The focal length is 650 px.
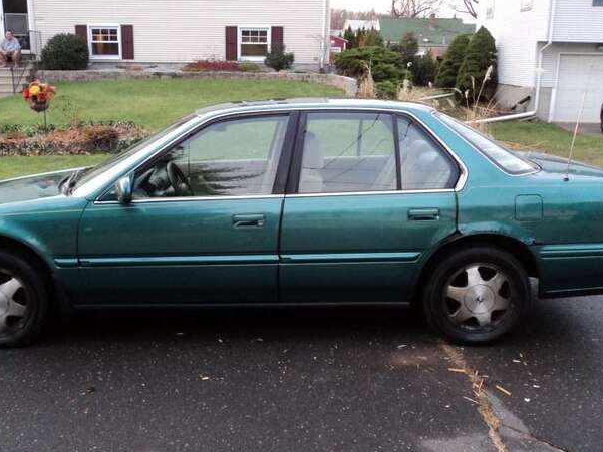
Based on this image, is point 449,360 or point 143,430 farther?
point 449,360

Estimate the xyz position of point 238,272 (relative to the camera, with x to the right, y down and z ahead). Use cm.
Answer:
(-38, 28, 394)

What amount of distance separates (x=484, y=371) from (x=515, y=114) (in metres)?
18.2

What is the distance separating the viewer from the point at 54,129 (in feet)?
37.8

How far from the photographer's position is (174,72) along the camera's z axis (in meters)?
21.1

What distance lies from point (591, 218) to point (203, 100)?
43.8 feet

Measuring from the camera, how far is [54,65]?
67.8ft

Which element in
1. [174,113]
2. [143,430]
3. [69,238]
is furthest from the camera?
[174,113]

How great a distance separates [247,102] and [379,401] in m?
2.11

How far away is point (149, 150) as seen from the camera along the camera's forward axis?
3.99 meters

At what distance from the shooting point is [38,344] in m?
4.12

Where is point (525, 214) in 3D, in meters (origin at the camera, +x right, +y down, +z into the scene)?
(1.34, -0.07, 4.01)

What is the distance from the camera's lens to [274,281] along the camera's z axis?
3978mm

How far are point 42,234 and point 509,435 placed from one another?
2789 mm

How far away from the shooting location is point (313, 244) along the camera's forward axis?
3.93 meters

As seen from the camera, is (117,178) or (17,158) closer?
(117,178)

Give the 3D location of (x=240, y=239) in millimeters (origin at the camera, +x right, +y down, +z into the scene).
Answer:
(-368, 78, 3897)

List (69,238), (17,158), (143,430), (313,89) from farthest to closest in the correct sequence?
1. (313,89)
2. (17,158)
3. (69,238)
4. (143,430)

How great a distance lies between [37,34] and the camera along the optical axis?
21770 millimetres

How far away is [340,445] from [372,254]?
1.24 metres

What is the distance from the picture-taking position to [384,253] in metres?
3.98

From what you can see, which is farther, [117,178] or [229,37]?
[229,37]

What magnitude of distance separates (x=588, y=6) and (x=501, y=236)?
18.9 m
